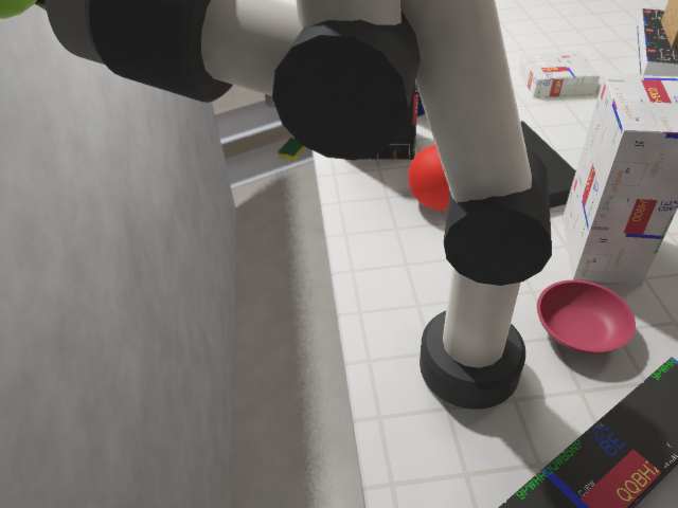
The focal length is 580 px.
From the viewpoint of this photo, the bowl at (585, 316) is 50.7 cm away.
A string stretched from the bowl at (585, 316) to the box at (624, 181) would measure 12.3 cm.
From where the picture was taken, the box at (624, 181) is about 46.1 cm away.
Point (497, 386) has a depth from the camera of 43.0 cm.
